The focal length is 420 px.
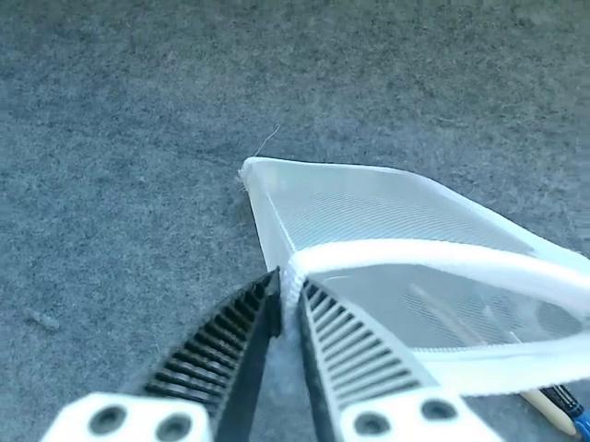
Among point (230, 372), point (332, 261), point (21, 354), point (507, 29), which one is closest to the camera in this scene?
point (230, 372)

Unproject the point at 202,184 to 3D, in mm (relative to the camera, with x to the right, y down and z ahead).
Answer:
(-75, -30, 331)

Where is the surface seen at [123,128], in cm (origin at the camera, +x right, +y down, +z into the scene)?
(-14.2, -7.8, 34.4)

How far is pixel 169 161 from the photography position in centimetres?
33.6

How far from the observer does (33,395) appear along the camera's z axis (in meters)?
0.293

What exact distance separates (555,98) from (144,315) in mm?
371

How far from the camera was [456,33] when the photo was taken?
0.362 meters

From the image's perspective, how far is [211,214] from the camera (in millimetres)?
325

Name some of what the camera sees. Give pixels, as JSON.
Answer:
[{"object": "pouch", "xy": [396, 222]}]

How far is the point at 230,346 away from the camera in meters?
0.097

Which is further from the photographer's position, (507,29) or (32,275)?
(507,29)

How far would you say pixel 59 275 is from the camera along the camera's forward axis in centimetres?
31.4

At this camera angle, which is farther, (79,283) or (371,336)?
(79,283)

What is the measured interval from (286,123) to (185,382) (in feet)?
0.928

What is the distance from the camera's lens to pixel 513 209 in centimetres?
32.3

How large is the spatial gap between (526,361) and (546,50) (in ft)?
1.100

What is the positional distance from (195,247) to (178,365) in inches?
9.32

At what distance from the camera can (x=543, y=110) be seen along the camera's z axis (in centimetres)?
34.4
